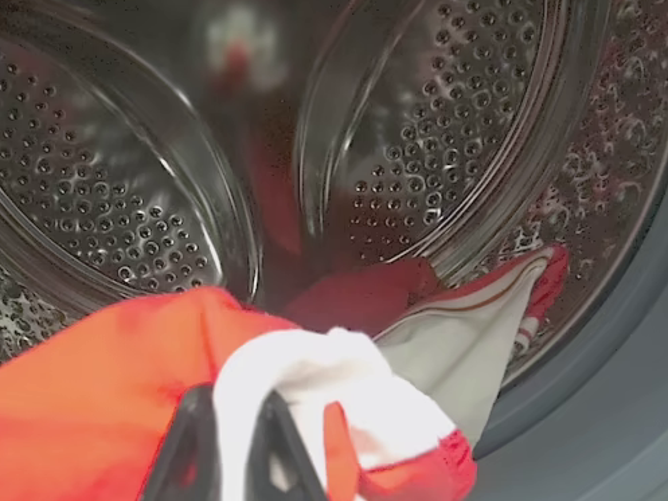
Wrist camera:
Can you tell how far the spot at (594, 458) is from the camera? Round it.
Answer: 23 cm.
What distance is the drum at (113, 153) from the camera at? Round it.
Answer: 49 cm.
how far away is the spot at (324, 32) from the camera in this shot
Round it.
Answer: 45 cm.
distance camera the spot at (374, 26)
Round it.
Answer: 44 cm.
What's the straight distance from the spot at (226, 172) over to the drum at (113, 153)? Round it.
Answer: 9 cm.
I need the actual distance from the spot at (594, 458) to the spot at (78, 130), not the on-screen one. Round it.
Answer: 40 cm.
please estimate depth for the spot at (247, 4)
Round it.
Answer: 45 cm.
